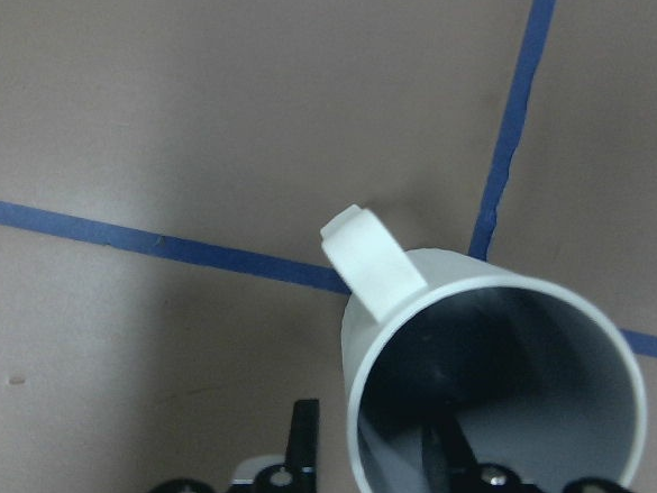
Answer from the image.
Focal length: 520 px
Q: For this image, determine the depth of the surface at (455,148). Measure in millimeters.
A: ~228 mm
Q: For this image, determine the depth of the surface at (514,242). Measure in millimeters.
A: ~234 mm
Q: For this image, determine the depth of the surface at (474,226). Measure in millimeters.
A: ~232 mm
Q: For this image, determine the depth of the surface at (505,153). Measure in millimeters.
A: ~229 mm
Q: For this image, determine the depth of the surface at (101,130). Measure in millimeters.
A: ~221 mm
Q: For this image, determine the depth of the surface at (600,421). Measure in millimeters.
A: ~158 mm
